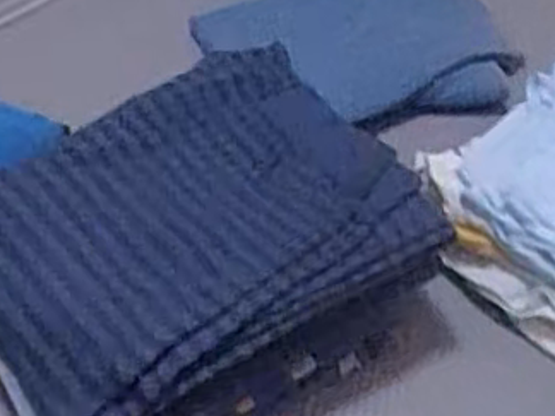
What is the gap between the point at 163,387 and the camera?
54.7 cm

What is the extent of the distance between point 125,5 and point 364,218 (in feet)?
1.373

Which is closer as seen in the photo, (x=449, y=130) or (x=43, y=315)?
(x=43, y=315)

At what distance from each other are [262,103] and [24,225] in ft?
0.556

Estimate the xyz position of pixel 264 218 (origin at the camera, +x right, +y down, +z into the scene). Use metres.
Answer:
(-0.007, 0.006, 0.618)

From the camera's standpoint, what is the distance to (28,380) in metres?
0.552

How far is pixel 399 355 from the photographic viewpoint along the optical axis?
667 mm

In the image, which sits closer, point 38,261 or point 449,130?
point 38,261

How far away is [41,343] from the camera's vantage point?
560 mm

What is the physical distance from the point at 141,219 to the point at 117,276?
0.130 ft

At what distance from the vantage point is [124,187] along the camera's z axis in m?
0.628

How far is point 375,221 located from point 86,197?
17.3 centimetres

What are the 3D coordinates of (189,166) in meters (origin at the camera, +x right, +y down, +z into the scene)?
(-0.054, -0.026, 0.638)

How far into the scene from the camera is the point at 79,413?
545mm

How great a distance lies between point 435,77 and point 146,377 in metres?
0.400

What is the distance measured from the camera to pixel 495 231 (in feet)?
2.232

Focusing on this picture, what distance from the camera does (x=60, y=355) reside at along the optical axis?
21.87 inches

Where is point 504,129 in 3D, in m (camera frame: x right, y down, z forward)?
(0.170, -0.059, 0.761)

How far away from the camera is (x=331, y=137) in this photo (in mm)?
654

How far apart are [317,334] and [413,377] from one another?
66 mm
